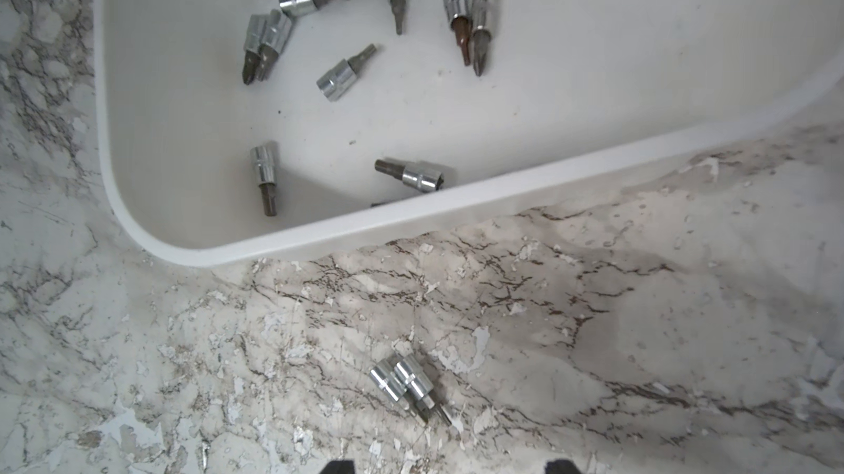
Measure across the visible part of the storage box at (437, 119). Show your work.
Actual size ≈ 21.6 cm
Opposite edges: (97, 119), (787, 119)
Size in the image = 787 - 97 = 690 px
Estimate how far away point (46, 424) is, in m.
0.211
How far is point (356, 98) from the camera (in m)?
0.179
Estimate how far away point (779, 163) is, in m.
0.139
